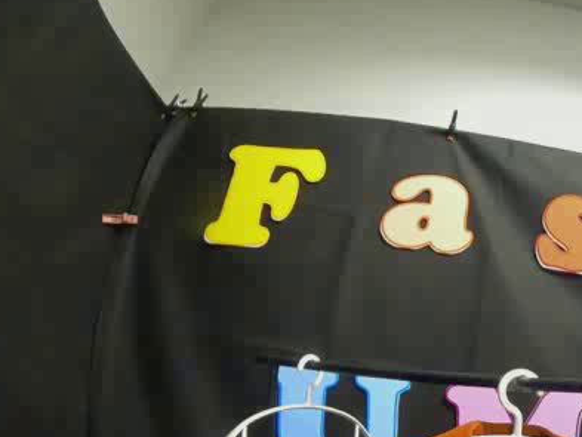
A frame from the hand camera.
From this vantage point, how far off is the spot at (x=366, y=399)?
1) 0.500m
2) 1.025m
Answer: 2
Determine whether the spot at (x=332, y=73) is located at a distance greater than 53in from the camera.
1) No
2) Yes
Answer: 2
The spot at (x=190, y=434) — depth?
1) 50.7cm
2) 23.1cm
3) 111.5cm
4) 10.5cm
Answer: 3
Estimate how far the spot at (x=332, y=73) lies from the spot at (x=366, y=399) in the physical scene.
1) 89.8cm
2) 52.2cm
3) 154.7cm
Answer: 3
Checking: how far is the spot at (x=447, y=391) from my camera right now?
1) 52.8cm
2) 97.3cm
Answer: 2
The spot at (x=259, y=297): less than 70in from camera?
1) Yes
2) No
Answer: 1
